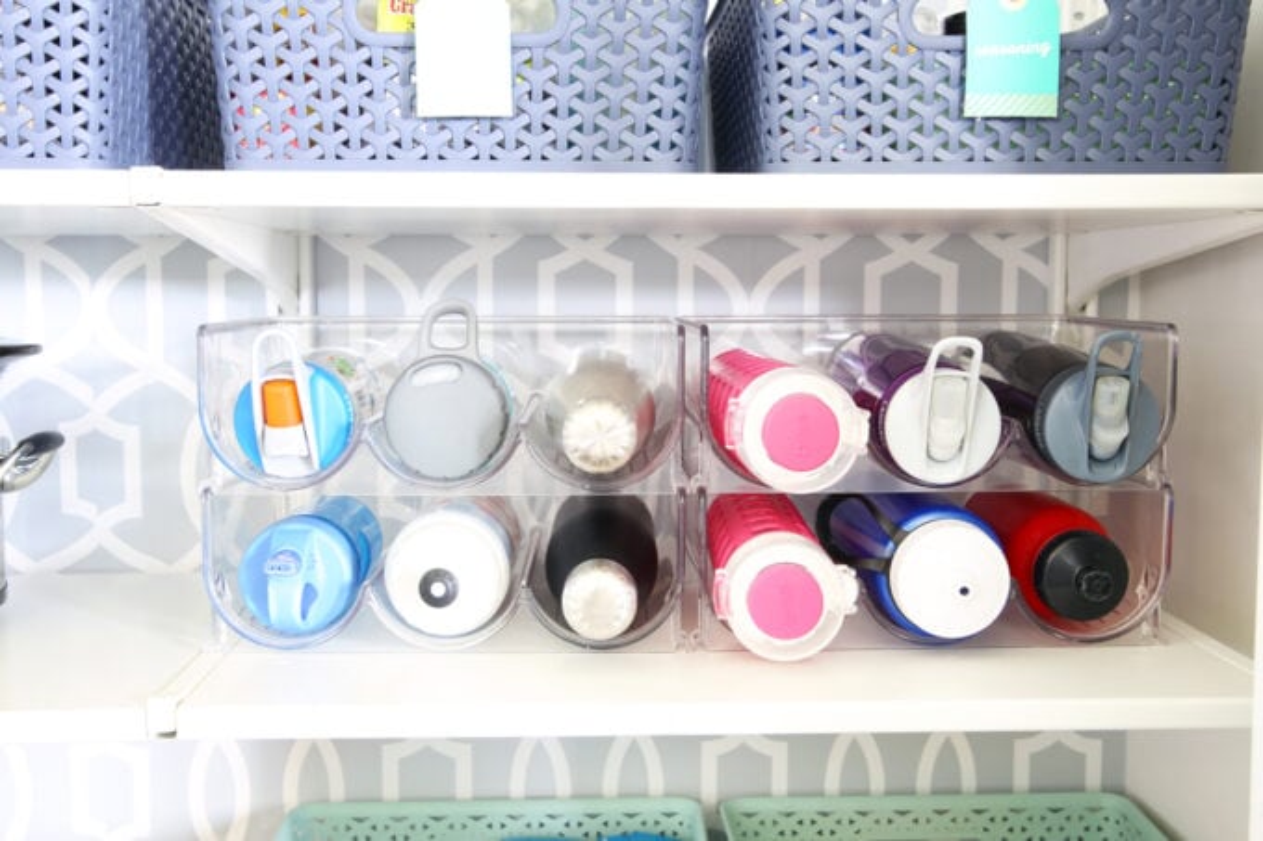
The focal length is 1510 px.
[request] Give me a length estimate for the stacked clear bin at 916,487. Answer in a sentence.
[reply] The true length of the stacked clear bin at 916,487, not its pixel size, is 285 millimeters.
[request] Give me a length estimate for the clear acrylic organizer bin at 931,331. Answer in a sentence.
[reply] The true length of the clear acrylic organizer bin at 931,331, not its pixel size, is 289 millimeters.
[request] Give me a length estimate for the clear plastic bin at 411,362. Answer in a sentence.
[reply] The true length of the clear plastic bin at 411,362, not its pixel size, is 280 millimeters.
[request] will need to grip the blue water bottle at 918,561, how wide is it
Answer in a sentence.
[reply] A grasp on the blue water bottle at 918,561 requires a jaw opening of about 79 millimeters.
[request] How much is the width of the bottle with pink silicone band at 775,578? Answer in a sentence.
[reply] The estimated width of the bottle with pink silicone band at 775,578 is 71 millimeters.
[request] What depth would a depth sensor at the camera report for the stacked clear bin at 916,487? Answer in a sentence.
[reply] The stacked clear bin at 916,487 is at a depth of 877 millimeters.
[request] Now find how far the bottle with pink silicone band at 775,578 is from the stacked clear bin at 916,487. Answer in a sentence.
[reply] The straight-line distance between the stacked clear bin at 916,487 and the bottle with pink silicone band at 775,578 is 101 millimeters.
